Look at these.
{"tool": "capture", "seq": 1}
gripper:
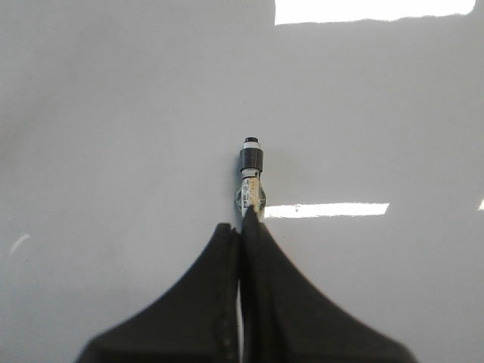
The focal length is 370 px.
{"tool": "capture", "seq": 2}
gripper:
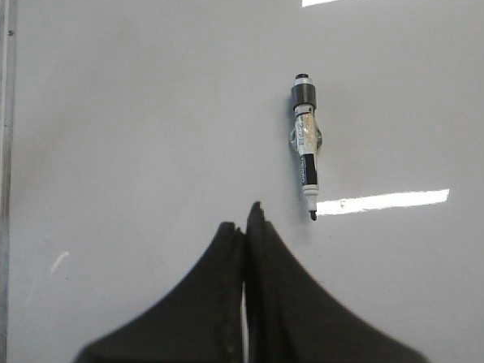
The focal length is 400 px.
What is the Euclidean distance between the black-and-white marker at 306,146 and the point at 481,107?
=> Approx. 17.1 cm.
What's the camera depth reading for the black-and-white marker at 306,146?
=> Approx. 35.3 cm.
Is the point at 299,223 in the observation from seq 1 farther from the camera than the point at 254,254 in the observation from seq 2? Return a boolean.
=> True
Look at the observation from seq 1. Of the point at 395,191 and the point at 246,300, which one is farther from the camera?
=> The point at 395,191.
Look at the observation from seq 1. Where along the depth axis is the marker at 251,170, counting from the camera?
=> Approx. 35.8 cm.
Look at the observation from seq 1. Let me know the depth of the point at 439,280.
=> Approx. 36.1 cm.
